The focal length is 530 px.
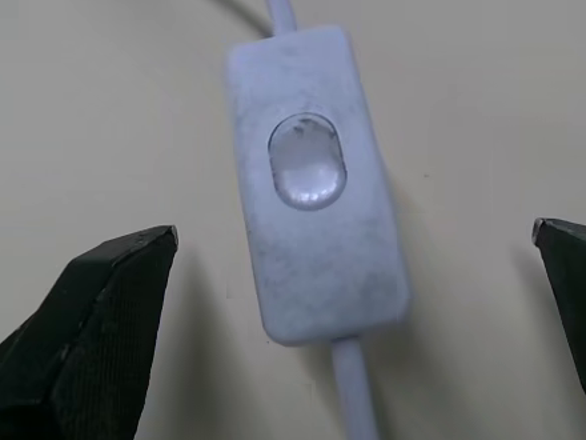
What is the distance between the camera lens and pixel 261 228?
83 millimetres

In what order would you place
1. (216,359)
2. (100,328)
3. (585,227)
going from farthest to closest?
(216,359) > (585,227) > (100,328)

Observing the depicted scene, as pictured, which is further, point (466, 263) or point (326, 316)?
point (466, 263)

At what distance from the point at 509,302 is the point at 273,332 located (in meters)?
0.061

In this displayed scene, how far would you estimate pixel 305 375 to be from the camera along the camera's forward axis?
0.373 ft

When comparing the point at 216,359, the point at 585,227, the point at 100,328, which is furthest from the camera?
the point at 216,359

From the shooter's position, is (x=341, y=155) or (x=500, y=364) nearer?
(x=341, y=155)

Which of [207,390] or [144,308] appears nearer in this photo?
[144,308]

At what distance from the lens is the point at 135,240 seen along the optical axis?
9.3 cm

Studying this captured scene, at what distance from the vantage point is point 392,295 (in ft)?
0.260

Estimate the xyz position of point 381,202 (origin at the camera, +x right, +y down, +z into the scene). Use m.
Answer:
(0.014, -0.003, 0.084)

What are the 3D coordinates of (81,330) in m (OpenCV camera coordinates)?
(-0.026, 0.014, 0.066)

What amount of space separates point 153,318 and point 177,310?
26 millimetres

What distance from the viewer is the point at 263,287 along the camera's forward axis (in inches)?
3.15

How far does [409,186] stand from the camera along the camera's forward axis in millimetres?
127

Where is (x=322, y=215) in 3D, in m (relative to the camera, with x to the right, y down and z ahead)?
(0.005, -0.001, 0.083)

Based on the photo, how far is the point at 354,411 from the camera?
7.8 centimetres

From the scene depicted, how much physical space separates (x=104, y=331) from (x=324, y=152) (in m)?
0.044

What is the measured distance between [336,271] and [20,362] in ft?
0.142

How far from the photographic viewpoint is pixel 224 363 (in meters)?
0.113

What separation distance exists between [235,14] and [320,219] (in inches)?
3.75

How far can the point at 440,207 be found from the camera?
0.123 meters
